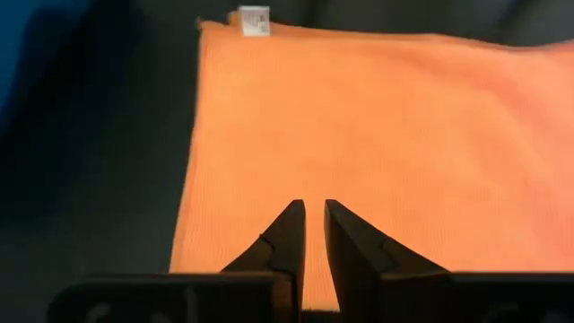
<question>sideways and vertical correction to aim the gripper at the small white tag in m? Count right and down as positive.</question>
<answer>(-0.040, -0.085)</answer>
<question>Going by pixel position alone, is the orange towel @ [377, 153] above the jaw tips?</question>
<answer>yes</answer>
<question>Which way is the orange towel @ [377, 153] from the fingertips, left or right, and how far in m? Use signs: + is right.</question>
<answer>0.049</answer>
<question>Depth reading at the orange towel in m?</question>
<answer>0.197</answer>
